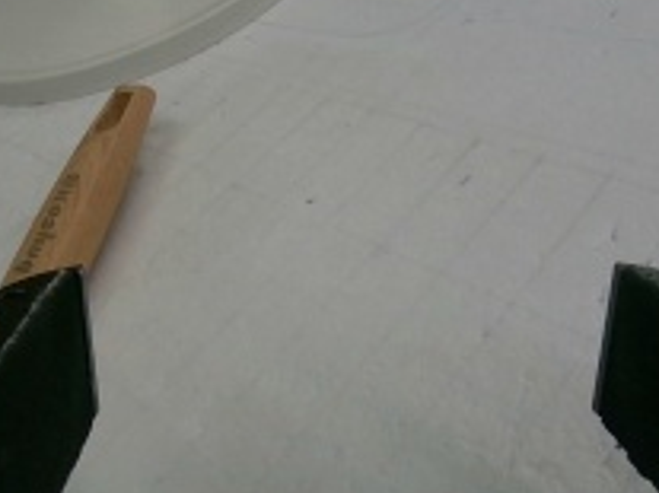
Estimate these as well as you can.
Check which of the spot at (323, 55) and the handle is farther from the camera.
The spot at (323, 55).

Looking at this photo, is the spot at (33, 249) or the spot at (313, 335) farther from where the picture was taken?
The spot at (33, 249).

Answer this for the image: the spot at (475, 14) closer to the camera than the spot at (141, 297)? True or false?
False.

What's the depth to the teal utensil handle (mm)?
No teal utensil handle in view.

